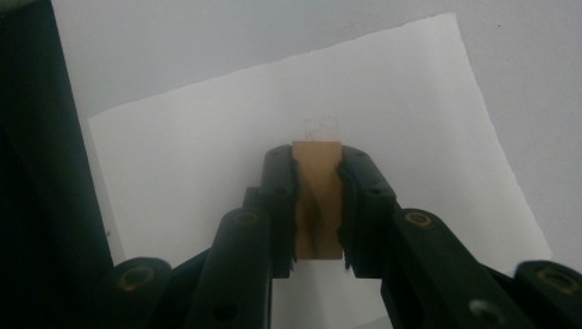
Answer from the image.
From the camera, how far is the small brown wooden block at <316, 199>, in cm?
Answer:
~9.2 centimeters.
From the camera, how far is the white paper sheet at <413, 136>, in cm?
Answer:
~11.8 centimeters.
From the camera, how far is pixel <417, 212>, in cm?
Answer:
~7.6 centimeters.
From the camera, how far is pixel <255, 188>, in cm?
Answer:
~8.8 centimeters.
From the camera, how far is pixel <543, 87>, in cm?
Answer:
~12.3 centimeters.
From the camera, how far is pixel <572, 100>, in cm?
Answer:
~12.3 centimeters.
